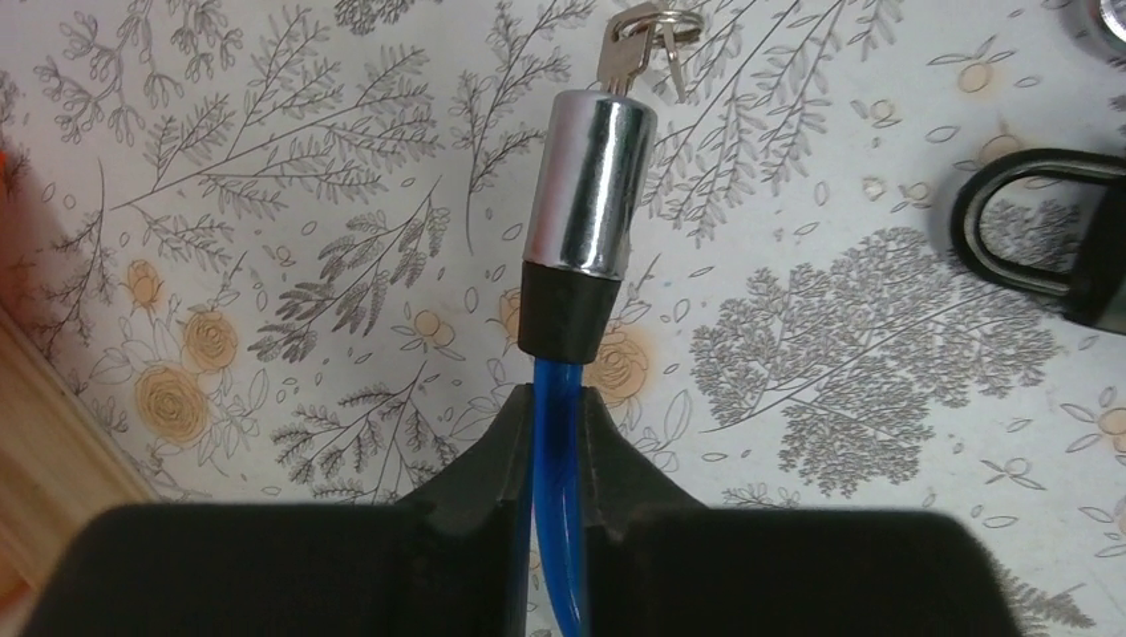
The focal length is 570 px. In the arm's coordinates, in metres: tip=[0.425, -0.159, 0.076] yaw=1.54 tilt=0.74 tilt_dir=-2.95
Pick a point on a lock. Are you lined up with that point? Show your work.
Lock: at (1089, 288)
Spot straight below the gripper: (593, 347)
Error right in the picture ~ 0.146 m
Error up in the picture ~ 0.028 m
Picture right, in the arm's axes = (cos(yaw), sin(yaw)) = (cos(1.54), sin(1.54)) = (0.031, 1.000)
Picture up, in the arm's axes = (-sin(yaw), cos(yaw)) = (-1.000, 0.031)
Move = error right * picture right + error up * picture up = 0.146 * (0.031, 1.000) + 0.028 * (-1.000, 0.031) = (-0.023, 0.147) m
Target = tip + move = (0.425, -0.159) + (-0.023, 0.147) = (0.402, -0.012) m
Distance to move = sqrt((-0.023)**2 + 0.147**2) = 0.149 m
Lined up (within 0.02 m)? 0.149 >= 0.02, so no
